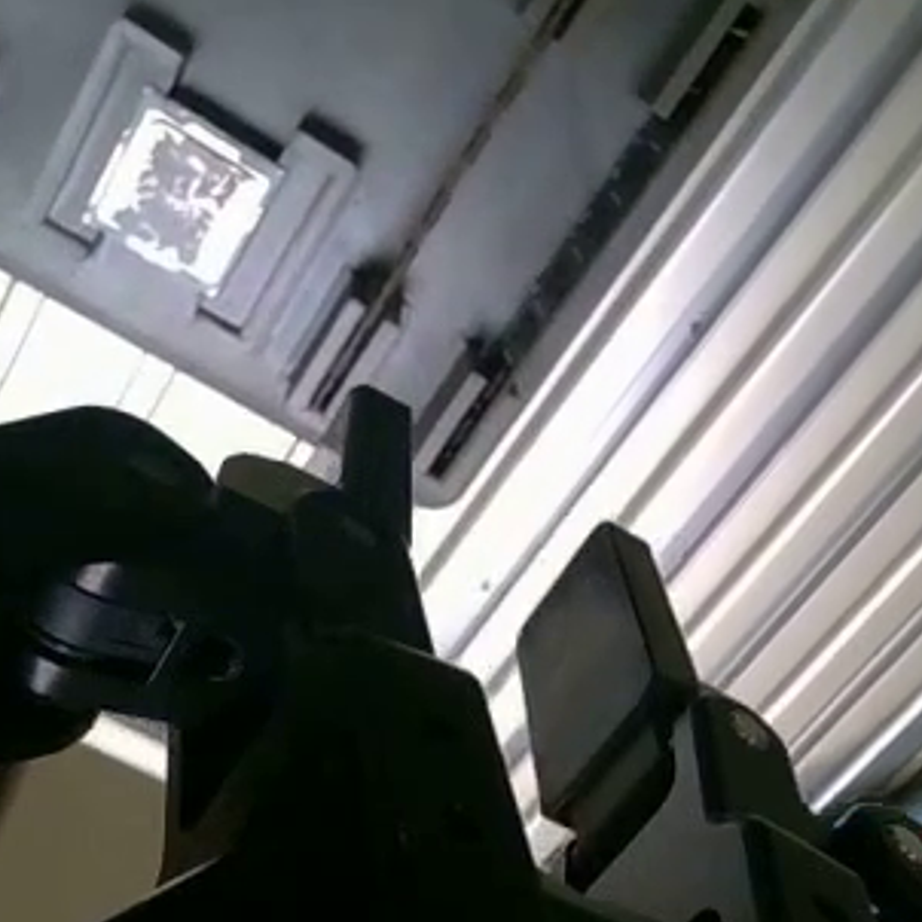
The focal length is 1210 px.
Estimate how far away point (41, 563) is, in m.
0.09
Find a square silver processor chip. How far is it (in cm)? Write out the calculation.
Position in the image: (181, 193)
Edge pixels: (114, 157), (252, 229)
Apparent span = √((252 − 114)² + (229 − 157)²) = 156 px
Actual span ≈ 3.7 cm
Distance from the camera = focal length × actual span ÷ apparent span = 1210 × 3.7 ÷ 156 = 28.7 cm
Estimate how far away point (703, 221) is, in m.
0.32
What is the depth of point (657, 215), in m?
0.31
